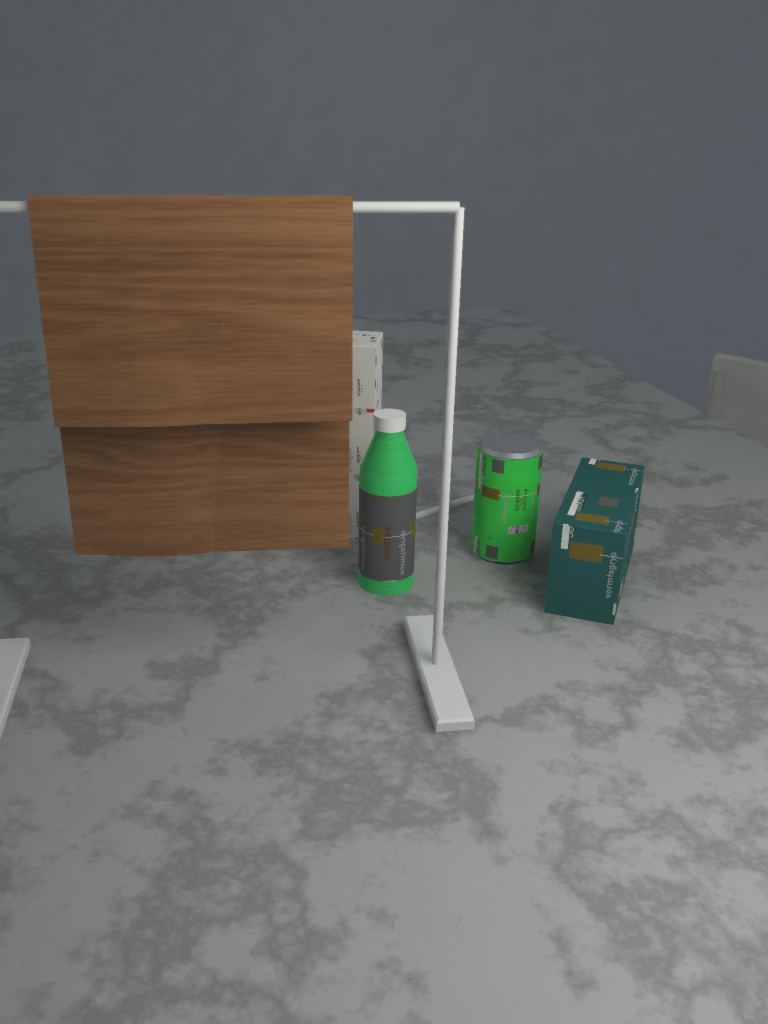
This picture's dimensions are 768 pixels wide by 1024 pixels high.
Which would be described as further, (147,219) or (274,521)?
(274,521)

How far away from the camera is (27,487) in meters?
1.190

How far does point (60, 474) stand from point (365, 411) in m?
0.432

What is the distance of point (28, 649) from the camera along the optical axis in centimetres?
86.4

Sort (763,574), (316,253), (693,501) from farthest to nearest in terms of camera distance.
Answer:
(693,501) > (763,574) > (316,253)

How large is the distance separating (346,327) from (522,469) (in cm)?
33.8

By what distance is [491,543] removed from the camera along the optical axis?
1.025m

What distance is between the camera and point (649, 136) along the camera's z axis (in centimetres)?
328.7

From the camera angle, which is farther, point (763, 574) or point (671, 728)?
point (763, 574)

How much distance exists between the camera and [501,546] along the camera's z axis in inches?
40.27

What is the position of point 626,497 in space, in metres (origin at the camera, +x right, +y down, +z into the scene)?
(0.232, -0.014, 0.963)

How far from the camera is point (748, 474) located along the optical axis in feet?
4.176

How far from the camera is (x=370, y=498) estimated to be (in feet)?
3.067

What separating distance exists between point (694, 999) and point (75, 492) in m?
0.530

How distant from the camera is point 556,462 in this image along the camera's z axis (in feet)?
4.255

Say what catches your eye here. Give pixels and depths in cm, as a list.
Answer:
- can [506, 498]: 100.0 cm
- bottle [387, 508]: 93.3 cm

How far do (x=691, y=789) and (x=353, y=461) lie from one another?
48.0 centimetres

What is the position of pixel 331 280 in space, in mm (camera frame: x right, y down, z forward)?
(-36, -159, 691)
